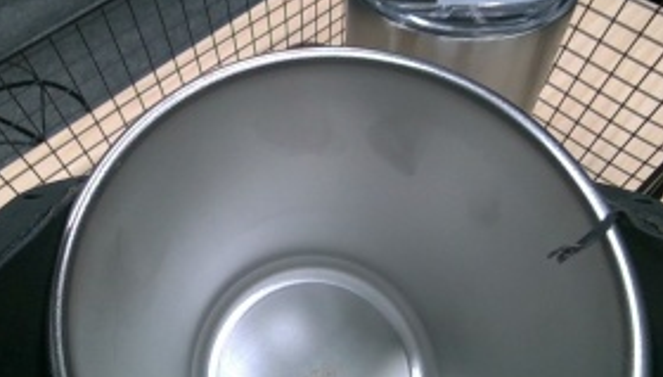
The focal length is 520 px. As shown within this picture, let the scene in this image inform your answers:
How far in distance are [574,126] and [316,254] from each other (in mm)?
320

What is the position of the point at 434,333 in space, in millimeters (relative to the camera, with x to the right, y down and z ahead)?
(21, 30, 109)

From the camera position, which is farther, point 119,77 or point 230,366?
point 119,77

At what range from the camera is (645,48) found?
0.431m

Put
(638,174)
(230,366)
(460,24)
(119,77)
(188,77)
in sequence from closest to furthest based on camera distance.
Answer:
(230,366) → (460,24) → (638,174) → (188,77) → (119,77)

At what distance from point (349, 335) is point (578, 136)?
1.062ft

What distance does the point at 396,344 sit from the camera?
0.368 ft

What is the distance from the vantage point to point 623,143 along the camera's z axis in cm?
37.6

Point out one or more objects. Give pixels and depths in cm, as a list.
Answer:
- open steel cup [351,271]: 11.8 cm

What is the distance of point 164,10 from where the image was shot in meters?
1.408

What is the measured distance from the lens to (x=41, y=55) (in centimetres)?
132.8

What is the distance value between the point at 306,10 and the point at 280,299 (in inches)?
15.14

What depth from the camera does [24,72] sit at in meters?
1.283

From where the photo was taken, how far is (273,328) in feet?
0.370

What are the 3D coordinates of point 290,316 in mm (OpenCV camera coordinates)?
(-9, 28, 114)

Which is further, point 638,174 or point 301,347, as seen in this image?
point 638,174

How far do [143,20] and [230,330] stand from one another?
146.7 cm

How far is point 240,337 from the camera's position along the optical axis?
0.365 feet
